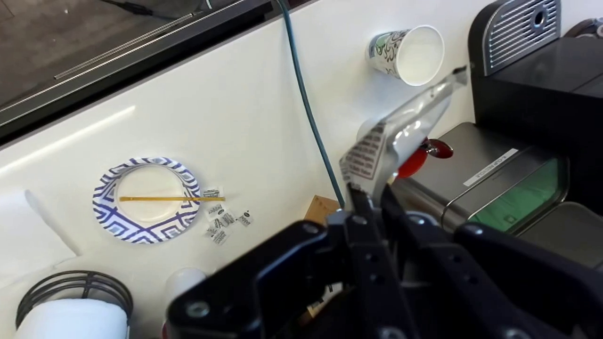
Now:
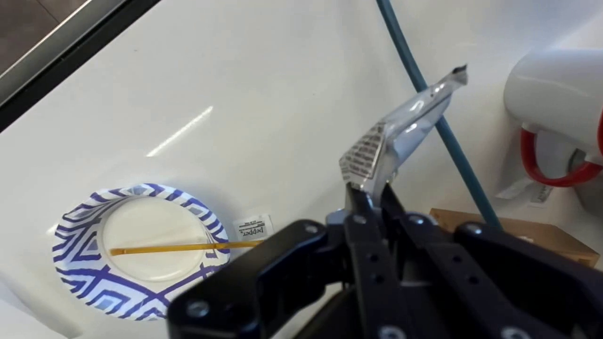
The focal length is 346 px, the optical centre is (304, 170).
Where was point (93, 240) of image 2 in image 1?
[113, 189]
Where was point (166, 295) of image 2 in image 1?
[151, 230]
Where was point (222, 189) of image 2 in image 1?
[198, 167]
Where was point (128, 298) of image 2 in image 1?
[128, 228]
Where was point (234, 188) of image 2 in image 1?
[205, 168]
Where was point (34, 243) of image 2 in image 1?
[70, 187]
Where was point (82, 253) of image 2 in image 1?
[107, 195]
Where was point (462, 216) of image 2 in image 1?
[330, 201]
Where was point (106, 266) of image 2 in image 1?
[115, 207]
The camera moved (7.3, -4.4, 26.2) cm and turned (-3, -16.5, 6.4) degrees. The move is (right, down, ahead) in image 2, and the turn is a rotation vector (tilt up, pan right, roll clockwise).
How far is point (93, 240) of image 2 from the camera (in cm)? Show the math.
Match in image 1: (113, 189)
Lens distortion: small
Without the rotation = (113, 189) rotated by (3, 16.5, -6.4) degrees = (230, 183)
Shift in x = 230 - 93 = 137 px
Pixels from centre = 230 - 304 = -74 px
Depth = (focal length · move right - pixels from centre · move ahead) / shift = (346 · 7.3 - (-74) · 26.2) / 137 = (2525.8 - (-1938.8)) / 137 = 4464.6 / 137 = 32.6 cm
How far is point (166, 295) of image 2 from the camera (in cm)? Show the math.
Match in image 1: (151, 230)
Lens distortion: small
Without the rotation = (151, 230) rotated by (3, 16.5, -6.4) degrees = (266, 218)
Shift in x = 266 - 166 = 100 px
Pixels from centre = 266 - 304 = -38 px
Depth = (focal length · move right - pixels from centre · move ahead) / shift = (346 · 7.3 - (-38) · 26.2) / 100 = (2525.8 - (-995.6)) / 100 = 3521.4 / 100 = 35.2 cm
